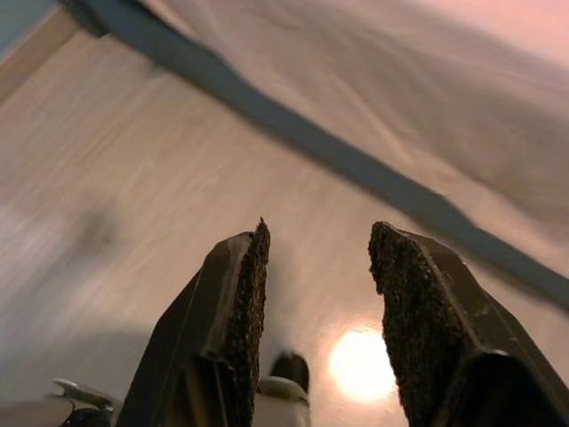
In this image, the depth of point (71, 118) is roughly eight hundred fifty-five millimetres.
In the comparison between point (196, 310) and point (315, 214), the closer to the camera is point (196, 310).
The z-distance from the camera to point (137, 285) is seven hundred three millimetres.
